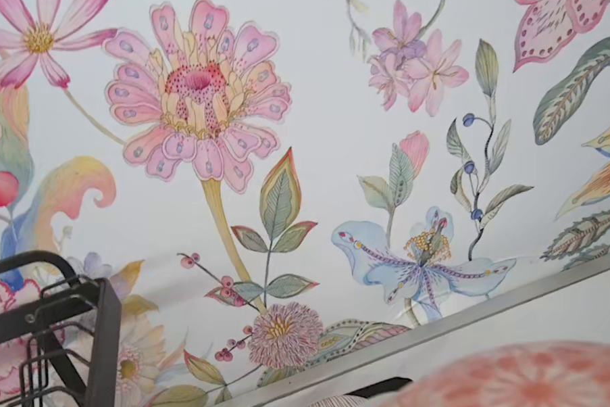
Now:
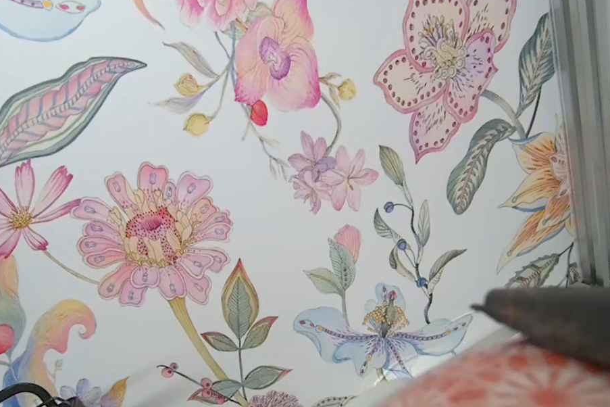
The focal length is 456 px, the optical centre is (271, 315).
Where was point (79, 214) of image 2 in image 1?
[112, 50]
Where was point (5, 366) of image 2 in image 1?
[5, 221]
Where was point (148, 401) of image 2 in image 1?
[161, 290]
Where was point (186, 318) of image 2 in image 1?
[217, 205]
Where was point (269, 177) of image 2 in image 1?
[346, 51]
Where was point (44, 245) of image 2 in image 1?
[65, 82]
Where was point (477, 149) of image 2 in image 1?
[583, 70]
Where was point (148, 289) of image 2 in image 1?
[182, 162]
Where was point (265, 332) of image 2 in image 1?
[300, 238]
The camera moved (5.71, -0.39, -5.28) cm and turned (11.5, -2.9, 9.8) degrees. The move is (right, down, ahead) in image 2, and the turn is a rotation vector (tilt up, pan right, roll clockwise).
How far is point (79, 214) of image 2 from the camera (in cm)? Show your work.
In image 1: (112, 50)
Lens distortion: small, but non-square pixels can throw off triangulation
Depth ≈ 43.8 cm
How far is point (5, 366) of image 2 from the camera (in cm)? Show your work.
In image 1: (5, 221)
Lens distortion: small
Without the rotation = (5, 221) rotated by (-11.5, 2.9, -9.8) degrees = (34, 357)
Shift in x = 34 - 5 = 29 px
Pixels from centre = 34 - 271 = -237 px
Depth = (focal length * move right - pixels from centre * move ahead) / shift = (456 * 5.71 - (-237) * (-5.28)) / 29 = (2603.76 - 1251.36) / 29 = 1352.4 / 29 = 46.6 cm
